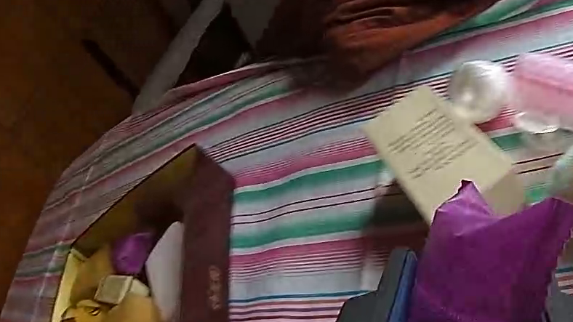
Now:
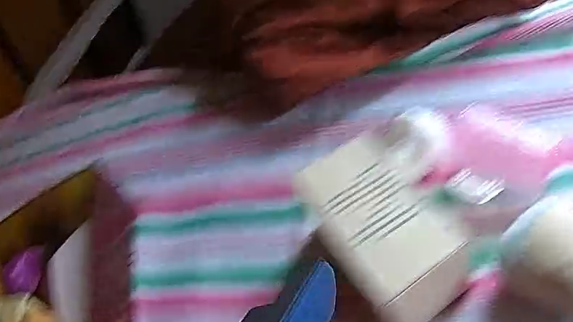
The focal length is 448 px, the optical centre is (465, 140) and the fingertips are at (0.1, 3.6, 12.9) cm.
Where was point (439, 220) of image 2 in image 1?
[490, 153]
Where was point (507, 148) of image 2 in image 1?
[562, 87]
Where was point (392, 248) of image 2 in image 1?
[442, 179]
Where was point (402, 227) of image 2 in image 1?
[453, 160]
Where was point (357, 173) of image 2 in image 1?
[415, 119]
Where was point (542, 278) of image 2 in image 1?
out of view
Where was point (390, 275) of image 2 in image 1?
[438, 201]
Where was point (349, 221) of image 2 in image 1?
[406, 160]
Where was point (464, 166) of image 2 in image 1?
[525, 107]
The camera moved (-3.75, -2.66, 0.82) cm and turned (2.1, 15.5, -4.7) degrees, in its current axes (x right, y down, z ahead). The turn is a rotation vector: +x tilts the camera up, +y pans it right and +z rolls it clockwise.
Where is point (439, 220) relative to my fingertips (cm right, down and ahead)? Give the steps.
Same point in image 1: (490, 153)
Lens distortion: small
Without the rotation = (490, 153) rotated by (-2.1, -15.5, 4.7) degrees = (365, 167)
Disparity in x = 365 - 439 = -74 px
Pixels from centre = 365 - 465 = -100 px
Depth = (focal length * move right - pixels from centre * move ahead) / disparity = (448 * (-3.75) - (-100) * 0.82) / (-74) = (-1680 - (-82)) / (-74) = -1598 / (-74) = 21.6 cm
Right of the camera = (x - centre x) * depth / focal length = (439 - 465) * 21.6 / 448 = -1.3 cm
Down from the camera = (y - centre y) * depth / focal length = (220 - 140) * 21.6 / 448 = 3.9 cm
Offset = (right, down, depth) - fingertips = (-1.3, 3.9, 21.6) - (0.1, 3.6, 12.9) = (-1.4, 0.3, 8.7) cm
Between the fingers? no
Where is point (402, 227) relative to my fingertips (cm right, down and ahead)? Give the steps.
Same point in image 1: (453, 160)
Lens distortion: small
Without the rotation = (453, 160) rotated by (-2.1, -15.5, 4.7) degrees = (325, 172)
Disparity in x = 325 - 402 = -77 px
Pixels from centre = 325 - 465 = -140 px
Depth = (focal length * move right - pixels from centre * move ahead) / disparity = (448 * (-3.75) - (-140) * 0.82) / (-77) = (-1680 - (-114.8)) / (-77) = -1565.2 / (-77) = 20.3 cm
Right of the camera = (x - centre x) * depth / focal length = (402 - 465) * 20.3 / 448 = -2.9 cm
Down from the camera = (y - centre y) * depth / focal length = (227 - 140) * 20.3 / 448 = 3.9 cm
Offset = (right, down, depth) - fingertips = (-2.9, 3.9, 20.3) - (0.1, 3.6, 12.9) = (-3.0, 0.3, 7.4) cm
Between the fingers? no
